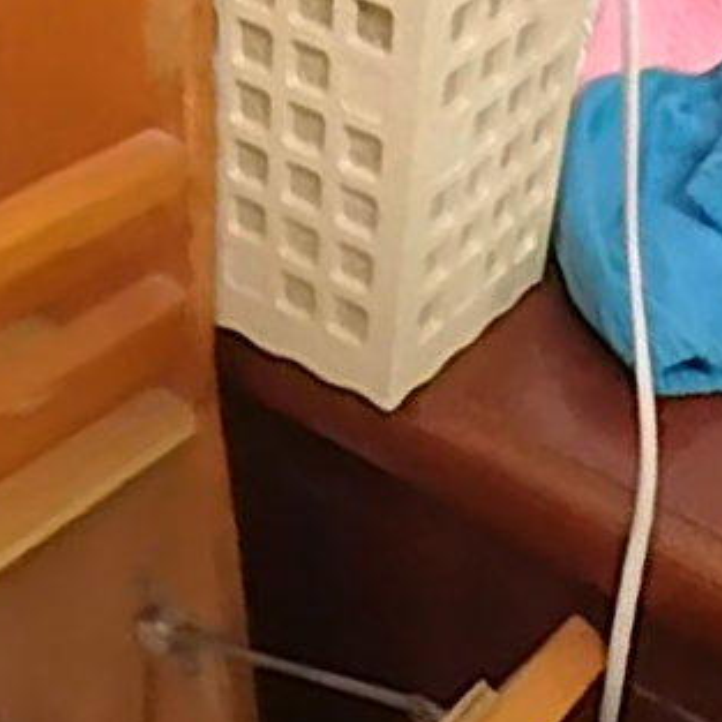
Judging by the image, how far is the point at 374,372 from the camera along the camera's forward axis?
1.652 ft

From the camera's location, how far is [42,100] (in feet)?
1.643

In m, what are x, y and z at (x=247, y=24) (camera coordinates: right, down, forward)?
(-0.034, -0.100, 0.461)

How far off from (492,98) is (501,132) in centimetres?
2.0

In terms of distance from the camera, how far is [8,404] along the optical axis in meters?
0.457

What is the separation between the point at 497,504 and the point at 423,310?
66mm

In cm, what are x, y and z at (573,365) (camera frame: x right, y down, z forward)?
(7.6, 0.2, 55.5)

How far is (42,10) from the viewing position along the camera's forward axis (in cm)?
48.0

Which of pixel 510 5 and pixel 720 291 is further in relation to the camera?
pixel 720 291

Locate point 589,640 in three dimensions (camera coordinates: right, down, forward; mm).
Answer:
(71, 87, 492)

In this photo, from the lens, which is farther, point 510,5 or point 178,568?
point 178,568

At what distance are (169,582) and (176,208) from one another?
173 mm

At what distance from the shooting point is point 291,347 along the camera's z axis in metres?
0.520

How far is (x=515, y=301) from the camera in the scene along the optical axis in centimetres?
55.5

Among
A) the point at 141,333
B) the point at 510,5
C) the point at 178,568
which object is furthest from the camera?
the point at 178,568

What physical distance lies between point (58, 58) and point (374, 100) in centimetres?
10.4

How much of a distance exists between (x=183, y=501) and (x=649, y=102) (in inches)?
9.39

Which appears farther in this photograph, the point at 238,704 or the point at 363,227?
the point at 238,704

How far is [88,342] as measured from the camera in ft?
1.602

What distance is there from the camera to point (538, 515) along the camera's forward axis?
1.623 ft

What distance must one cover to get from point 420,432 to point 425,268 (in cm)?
5.8

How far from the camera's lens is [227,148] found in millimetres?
491

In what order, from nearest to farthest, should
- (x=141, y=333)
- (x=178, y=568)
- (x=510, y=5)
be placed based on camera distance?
(x=510, y=5)
(x=141, y=333)
(x=178, y=568)
